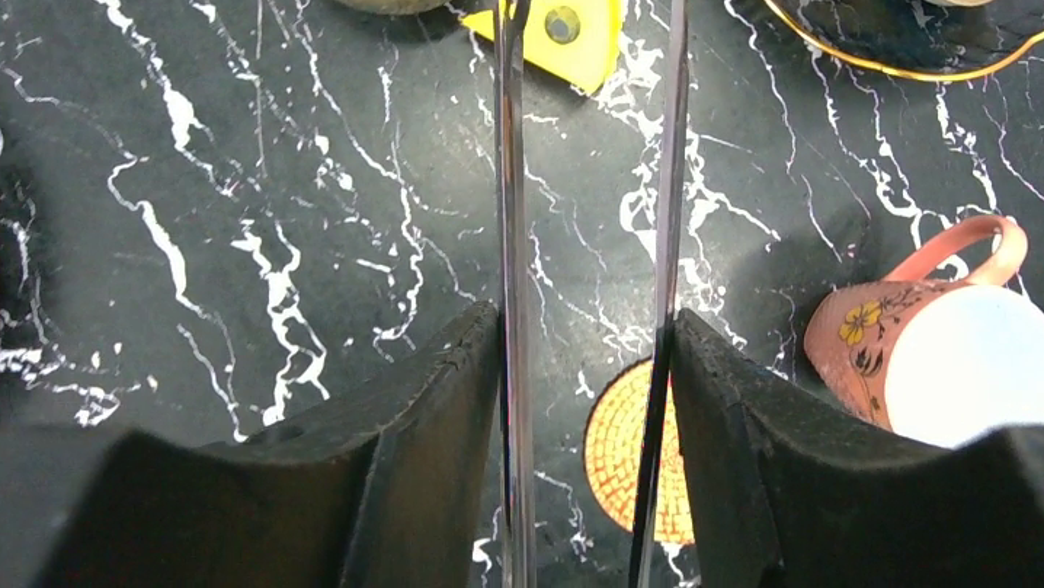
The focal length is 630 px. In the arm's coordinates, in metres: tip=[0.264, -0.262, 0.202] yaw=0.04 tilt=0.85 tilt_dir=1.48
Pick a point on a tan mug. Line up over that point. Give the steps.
Tan mug: pixel (935, 354)
Going straight down, the gripper lands at: (538, 264)
Offset right in the picture ≈ 0.155 m
Offset up in the picture ≈ -0.031 m
Picture right, in the arm's axes = (cos(yaw), sin(yaw)) = (cos(0.04), sin(0.04)) = (0.999, 0.040)
Picture up, in the arm's axes = (-sin(yaw), cos(yaw)) = (-0.040, 0.999)
Move = offset right × picture right + offset up × picture up = 0.155 × (0.999, 0.040) + (-0.031) × (-0.040, 0.999) = (0.156, -0.025) m
Target = tip + move = (0.264, -0.262) + (0.156, -0.025) = (0.420, -0.287) m
Distance to move = √(0.156² + (-0.025)²) = 0.158 m
Lined up to begin with (within 0.02 m)? 0.158 ≥ 0.02, so no
